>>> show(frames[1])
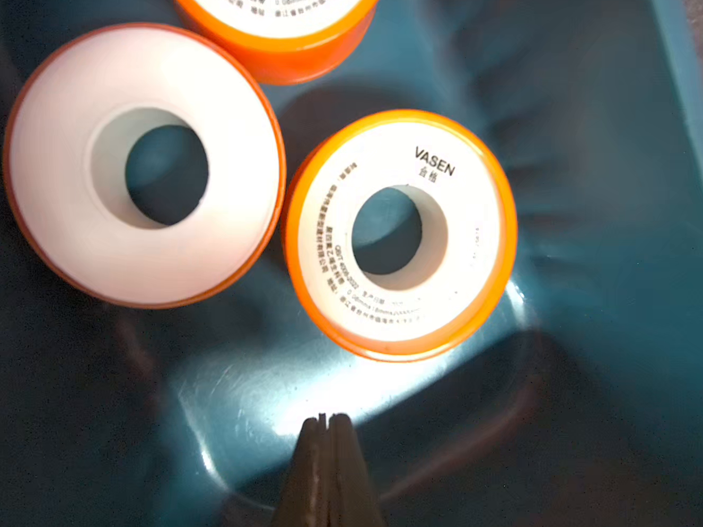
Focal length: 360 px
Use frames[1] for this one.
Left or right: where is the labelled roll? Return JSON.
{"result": "left"}
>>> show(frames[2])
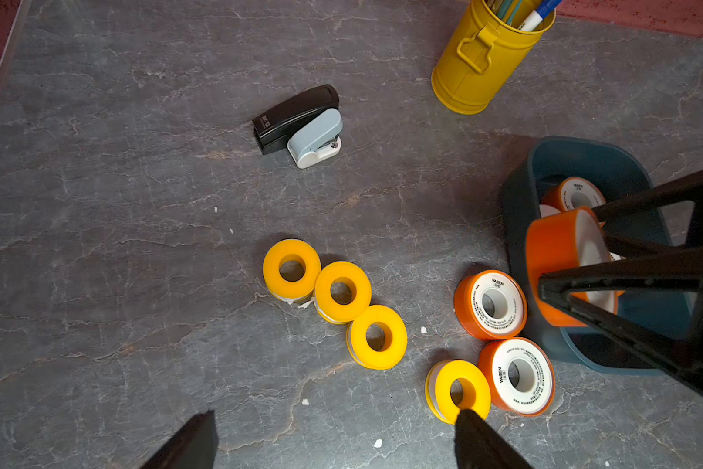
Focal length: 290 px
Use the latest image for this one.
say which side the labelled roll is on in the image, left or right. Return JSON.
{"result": "right"}
